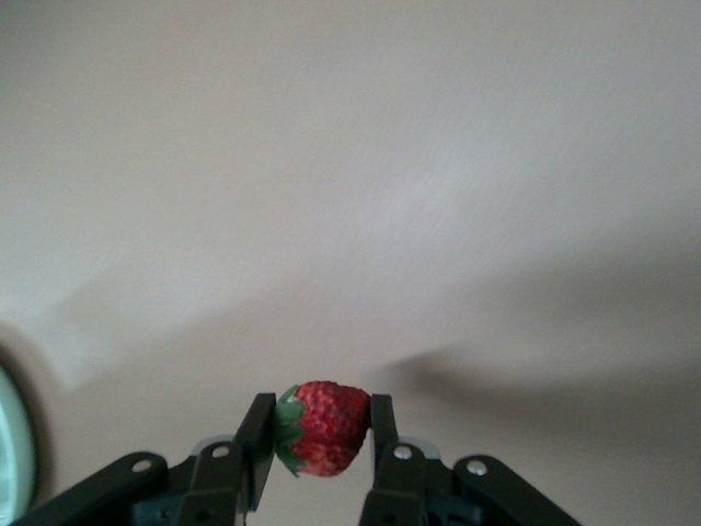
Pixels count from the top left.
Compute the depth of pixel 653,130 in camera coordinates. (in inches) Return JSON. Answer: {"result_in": 6.6}
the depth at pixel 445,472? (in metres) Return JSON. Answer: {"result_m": 0.114}
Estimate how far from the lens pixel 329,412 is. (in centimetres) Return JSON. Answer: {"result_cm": 14.1}
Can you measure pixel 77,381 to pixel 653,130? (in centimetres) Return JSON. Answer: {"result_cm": 41.0}
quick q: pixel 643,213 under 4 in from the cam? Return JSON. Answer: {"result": false}
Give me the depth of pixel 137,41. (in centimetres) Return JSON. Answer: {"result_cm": 28.1}
